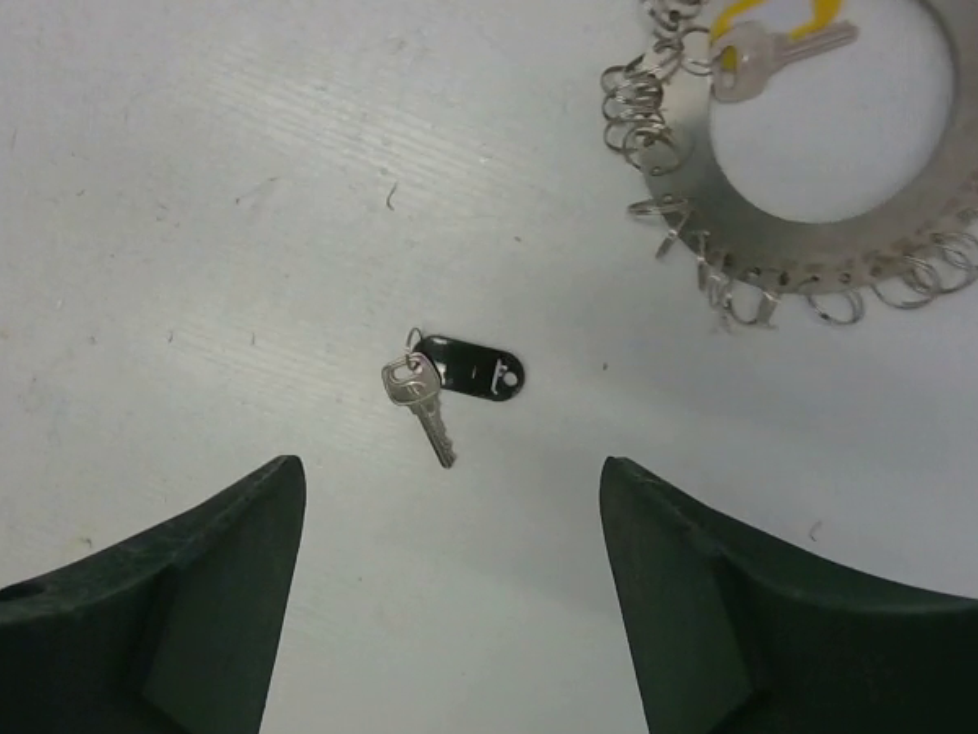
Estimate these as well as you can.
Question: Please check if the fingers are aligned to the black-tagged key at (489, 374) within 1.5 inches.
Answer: Nope.

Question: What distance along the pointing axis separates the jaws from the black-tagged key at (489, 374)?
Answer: 9.8 centimeters.

